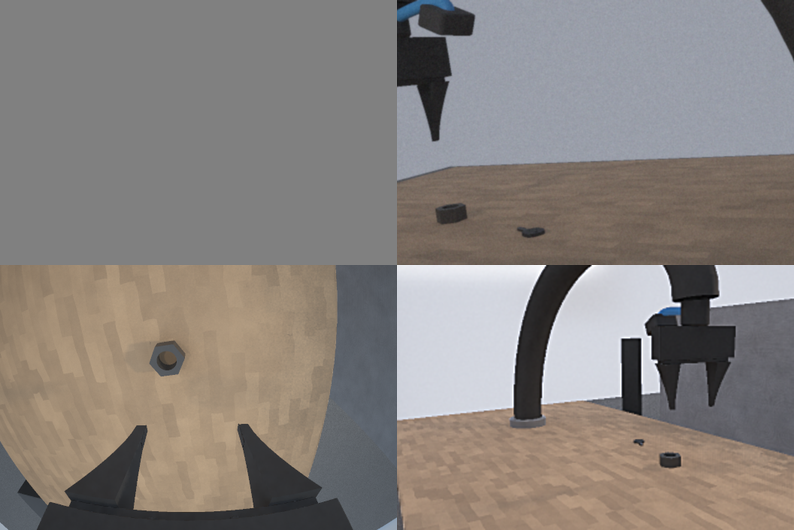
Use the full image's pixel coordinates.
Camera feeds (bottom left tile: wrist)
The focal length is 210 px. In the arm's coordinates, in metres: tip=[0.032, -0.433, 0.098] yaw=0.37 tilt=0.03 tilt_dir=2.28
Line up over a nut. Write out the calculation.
Nut: pixel (167, 367)
Spot straight below the gripper: (192, 375)
Gap right in the picture: about -0.027 m
Gap up in the picture: about 0.014 m
Picture right, in the arm's axes = (cos(yaw), sin(yaw)) = (cos(0.37), sin(0.37)) = (0.932, 0.362)
Picture up, in the arm's axes = (-sin(yaw), cos(yaw)) = (-0.362, 0.932)
Move = gap right * picture right + gap up * picture up = -0.027 * (0.932, 0.362) + 0.014 * (-0.362, 0.932) = (-0.030, 0.003) m
Goal = tip + move = (0.032, -0.433) + (-0.030, 0.003) = (0.002, -0.430) m
Distance to move = sqrt((-0.030)^2 + 0.003^2) = 0.030 m
Lined up before moving (within 0.02 m)? 0.030 >= 0.02, so no
